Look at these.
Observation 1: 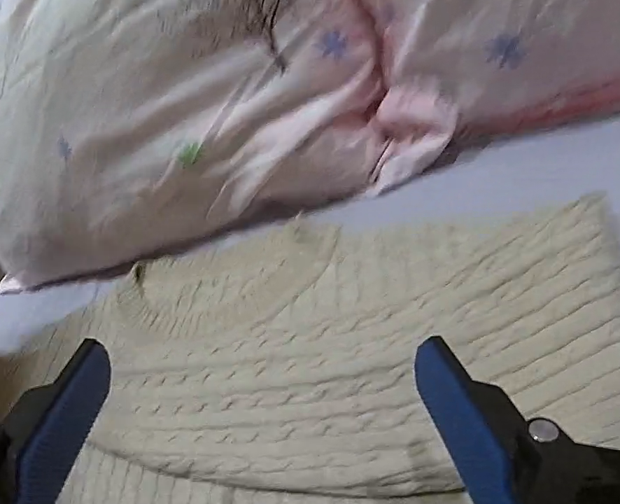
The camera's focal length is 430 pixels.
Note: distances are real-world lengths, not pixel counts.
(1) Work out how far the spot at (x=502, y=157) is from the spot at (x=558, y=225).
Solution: 3.0 inches
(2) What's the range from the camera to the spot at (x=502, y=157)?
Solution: 10.4 inches
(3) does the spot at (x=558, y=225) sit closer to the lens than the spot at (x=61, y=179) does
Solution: yes
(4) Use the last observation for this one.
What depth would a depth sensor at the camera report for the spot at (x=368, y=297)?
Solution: 9.4 inches
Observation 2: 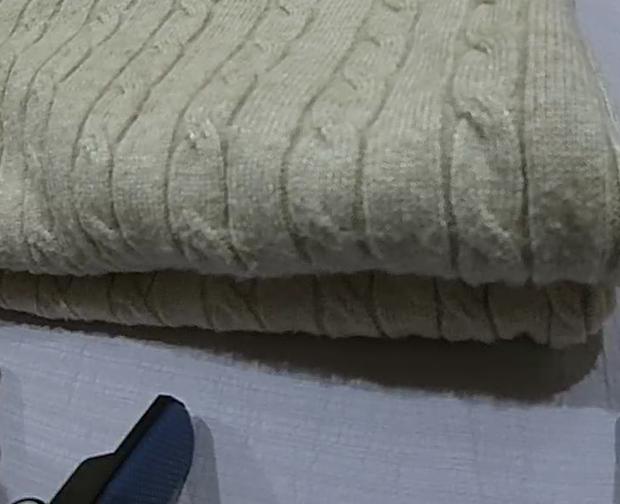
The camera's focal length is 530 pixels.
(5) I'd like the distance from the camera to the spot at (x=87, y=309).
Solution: 5.8 inches
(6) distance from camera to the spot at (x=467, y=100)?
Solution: 3.5 inches
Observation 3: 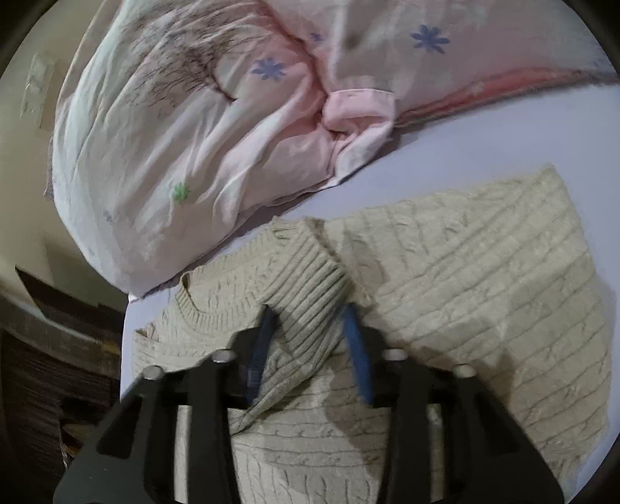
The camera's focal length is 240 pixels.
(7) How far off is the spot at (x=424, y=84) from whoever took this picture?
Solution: 4.9 inches
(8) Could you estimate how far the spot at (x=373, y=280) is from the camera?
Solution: 4.5 inches
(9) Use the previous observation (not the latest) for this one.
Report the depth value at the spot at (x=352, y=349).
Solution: 5.4 inches
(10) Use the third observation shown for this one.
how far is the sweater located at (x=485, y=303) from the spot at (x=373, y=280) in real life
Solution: 2.2 inches
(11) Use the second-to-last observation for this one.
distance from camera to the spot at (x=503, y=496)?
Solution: 4.4 inches
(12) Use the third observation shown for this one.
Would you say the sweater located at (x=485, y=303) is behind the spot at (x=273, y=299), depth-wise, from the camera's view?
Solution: no
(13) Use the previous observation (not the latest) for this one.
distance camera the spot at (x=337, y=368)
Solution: 5.4 inches
